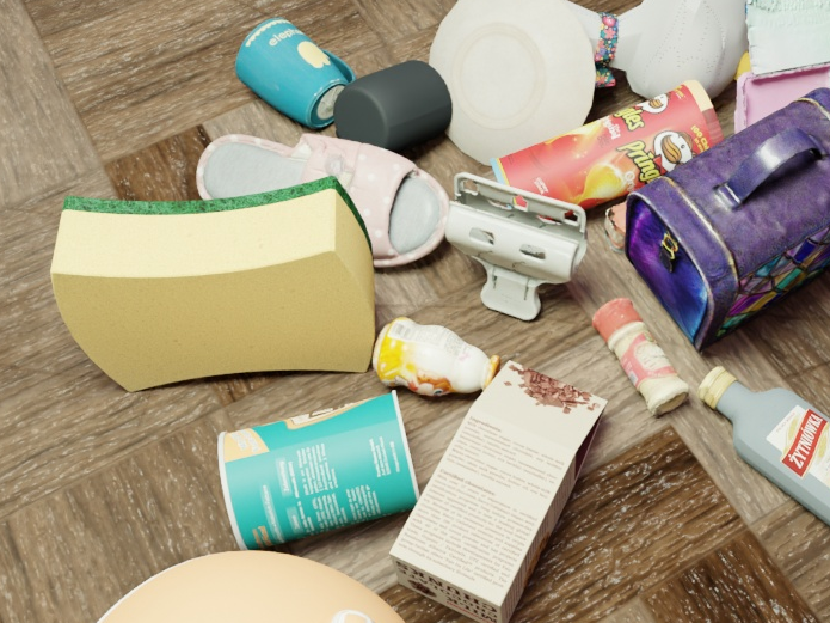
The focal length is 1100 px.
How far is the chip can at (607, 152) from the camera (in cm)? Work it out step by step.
Edges: (498, 182), (708, 96)
True span across the line of sight ≈ 22.1 cm
Span in pixels = √((708 − 498)² + (182 − 96)²) = 227 px
Depth = focal length × true span / span in pixels = 1100 × 22.1 / 227 = 107.1 cm
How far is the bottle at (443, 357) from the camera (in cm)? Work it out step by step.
Edges: (374, 344), (494, 376)
True span across the line of sight ≈ 11.0 cm
Span in pixels = √((494 − 374)² + (376 − 344)²) = 124 px
Depth = focal length × true span / span in pixels = 1100 × 11.0 / 124 = 97.6 cm
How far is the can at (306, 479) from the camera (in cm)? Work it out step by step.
Edges: (223, 496), (410, 449)
True span across the line of sight ≈ 15.7 cm
Span in pixels = √((410 − 223)² + (496 − 449)²) = 193 px
Depth = focal length × true span / span in pixels = 1100 × 15.7 / 193 = 89.5 cm
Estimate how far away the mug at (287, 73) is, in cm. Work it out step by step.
Edges: (238, 50), (333, 121)
True span across the line of sight ≈ 12.7 cm
Span in pixels = √((333 − 238)² + (121 − 50)²) = 119 px
Depth = focal length × true span / span in pixels = 1100 × 12.7 / 119 = 117.4 cm
